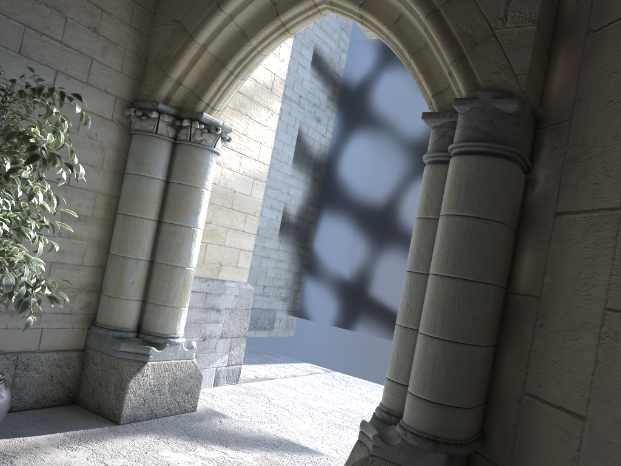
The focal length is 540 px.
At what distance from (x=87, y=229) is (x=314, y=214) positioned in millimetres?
2088

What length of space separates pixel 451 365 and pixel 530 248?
57 cm

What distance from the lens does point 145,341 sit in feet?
9.85

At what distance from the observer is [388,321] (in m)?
4.13

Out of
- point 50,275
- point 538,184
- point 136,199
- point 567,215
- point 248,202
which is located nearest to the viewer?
point 567,215

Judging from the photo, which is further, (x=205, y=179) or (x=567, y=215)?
(x=205, y=179)

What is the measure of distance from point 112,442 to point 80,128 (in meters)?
1.60

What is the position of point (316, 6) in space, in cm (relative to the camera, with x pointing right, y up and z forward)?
(3, 129, 274)

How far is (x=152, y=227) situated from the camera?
9.93 ft

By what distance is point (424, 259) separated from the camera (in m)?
2.22

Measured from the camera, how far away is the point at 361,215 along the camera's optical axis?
14.3ft

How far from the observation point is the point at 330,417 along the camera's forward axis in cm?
374

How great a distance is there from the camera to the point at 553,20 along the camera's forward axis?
219 centimetres

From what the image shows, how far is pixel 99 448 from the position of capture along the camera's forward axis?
2470mm

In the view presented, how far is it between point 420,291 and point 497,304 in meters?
0.31

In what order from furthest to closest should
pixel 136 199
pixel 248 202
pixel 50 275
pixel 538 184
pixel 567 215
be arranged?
pixel 248 202 > pixel 136 199 > pixel 50 275 > pixel 538 184 > pixel 567 215

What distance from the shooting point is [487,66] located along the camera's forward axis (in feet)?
6.70

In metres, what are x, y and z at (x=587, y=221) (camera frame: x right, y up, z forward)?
(0.94, 0.12, 1.83)

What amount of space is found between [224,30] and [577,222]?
205 cm

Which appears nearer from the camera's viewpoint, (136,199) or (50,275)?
(50,275)

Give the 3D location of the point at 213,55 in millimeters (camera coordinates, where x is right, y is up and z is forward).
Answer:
(-541, 1125, 2986)

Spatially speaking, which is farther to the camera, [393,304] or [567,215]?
[393,304]

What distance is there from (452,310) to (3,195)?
1.98 meters
